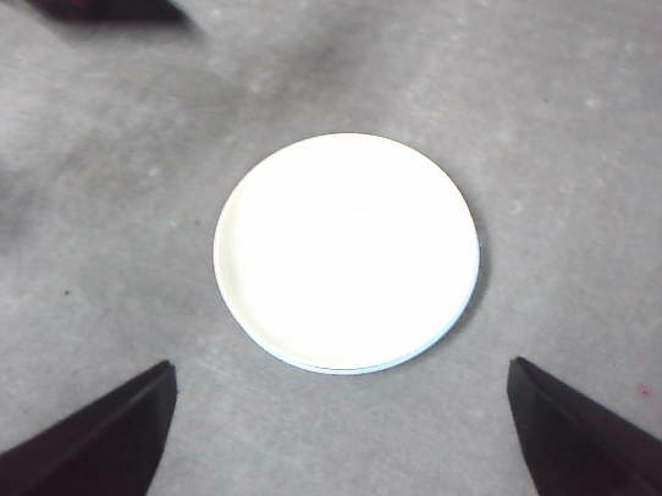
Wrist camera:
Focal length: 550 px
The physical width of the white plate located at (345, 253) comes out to 204 mm.
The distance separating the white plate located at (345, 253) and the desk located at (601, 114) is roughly 268 mm.
